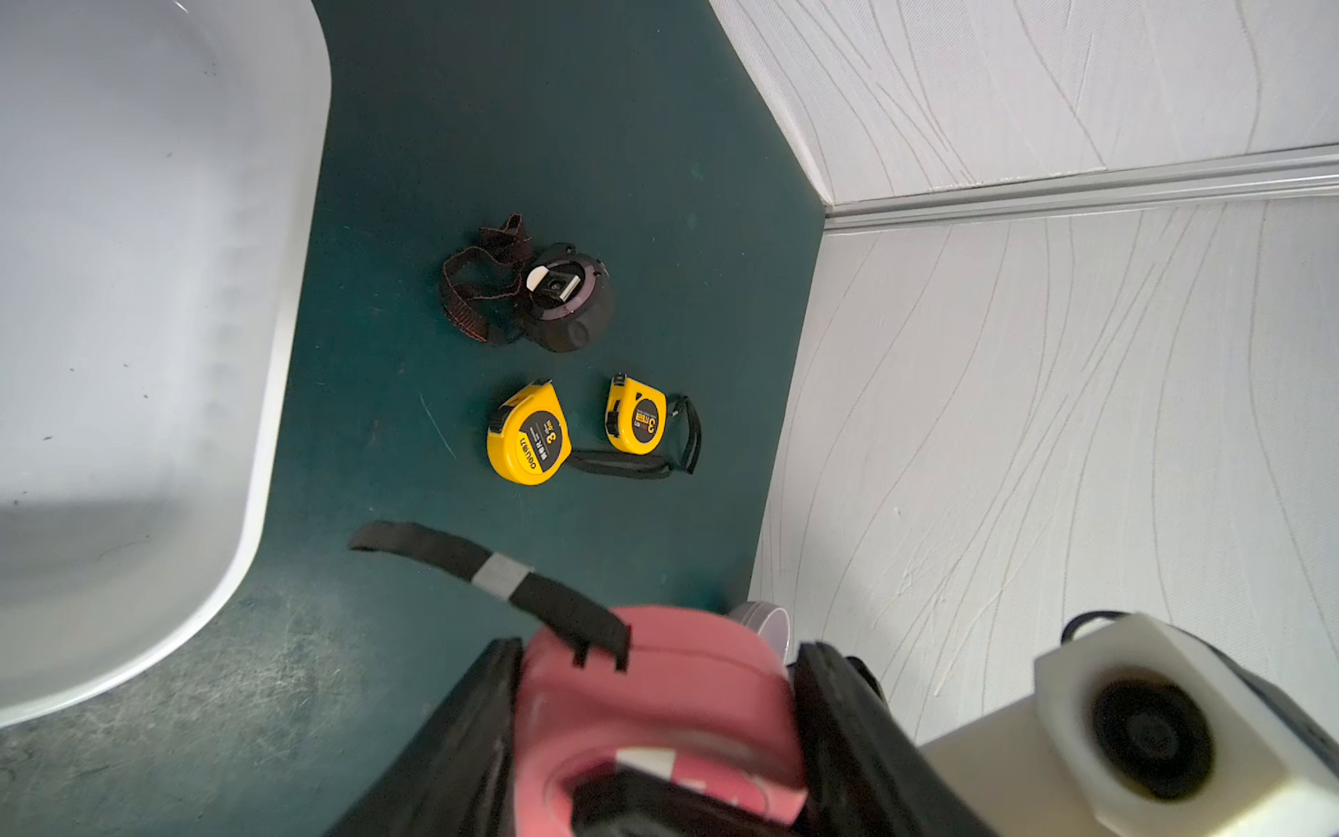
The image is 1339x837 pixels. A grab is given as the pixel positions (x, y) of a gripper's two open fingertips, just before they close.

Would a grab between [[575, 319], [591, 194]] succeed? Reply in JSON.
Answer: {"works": false, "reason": "finger_hits_object"}

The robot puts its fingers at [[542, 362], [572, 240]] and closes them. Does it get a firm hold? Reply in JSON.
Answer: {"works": true}

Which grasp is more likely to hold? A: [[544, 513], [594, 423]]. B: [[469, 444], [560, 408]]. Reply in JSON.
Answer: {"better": "B", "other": "misses"}

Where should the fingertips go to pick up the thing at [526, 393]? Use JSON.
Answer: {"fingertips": [[500, 379], [531, 490]]}

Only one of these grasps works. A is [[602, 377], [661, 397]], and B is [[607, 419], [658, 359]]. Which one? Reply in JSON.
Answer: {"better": "A", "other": "finger_hits_object"}

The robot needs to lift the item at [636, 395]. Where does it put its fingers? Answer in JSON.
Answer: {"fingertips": [[619, 462], [636, 370]]}

